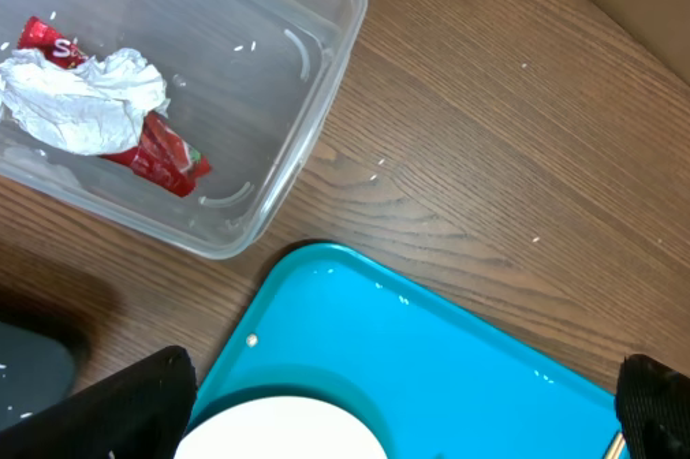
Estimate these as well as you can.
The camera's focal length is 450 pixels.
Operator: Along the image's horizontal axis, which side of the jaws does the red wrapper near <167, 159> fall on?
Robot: left
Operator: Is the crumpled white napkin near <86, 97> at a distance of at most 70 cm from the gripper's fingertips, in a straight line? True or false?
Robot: true
